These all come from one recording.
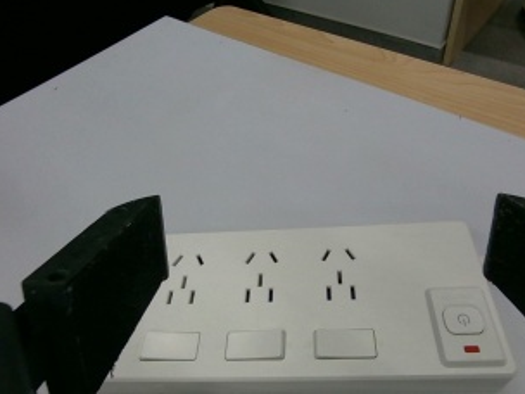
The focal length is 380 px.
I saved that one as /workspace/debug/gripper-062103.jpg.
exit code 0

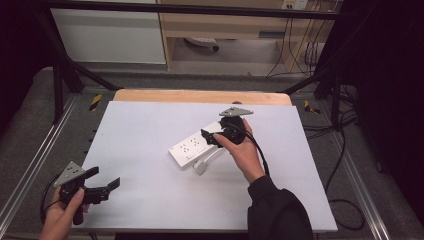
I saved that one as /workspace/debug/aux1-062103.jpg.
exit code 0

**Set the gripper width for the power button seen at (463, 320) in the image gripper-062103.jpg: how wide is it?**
approx. 1.3 centimetres

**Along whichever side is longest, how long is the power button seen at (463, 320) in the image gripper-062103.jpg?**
approx. 1.9 centimetres

